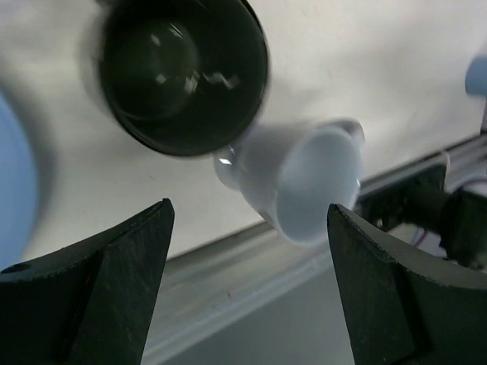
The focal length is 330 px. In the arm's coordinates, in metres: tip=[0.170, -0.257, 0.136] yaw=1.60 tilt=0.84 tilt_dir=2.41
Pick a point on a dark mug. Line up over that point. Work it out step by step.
Dark mug: at (183, 62)
Where the gripper would land: (153, 152)
Gap right in the picture ≈ 0.024 m
Gap up in the picture ≈ 0.065 m
Picture right, in the arm's axes = (cos(yaw), sin(yaw)) = (cos(1.60), sin(1.60)) = (-0.029, 1.000)
Picture up, in the arm's axes = (-sin(yaw), cos(yaw)) = (-1.000, -0.029)
Move = gap right · picture right + gap up · picture up = 0.024 · (-0.029, 1.000) + 0.065 · (-1.000, -0.029) = (-0.066, 0.022) m
Goal = tip + move = (0.170, -0.257) + (-0.066, 0.022) = (0.104, -0.235) m
Distance to move = √((-0.066)² + 0.022²) = 0.070 m
Lined up already (within 0.02 m)? 0.070 ≥ 0.02, so no
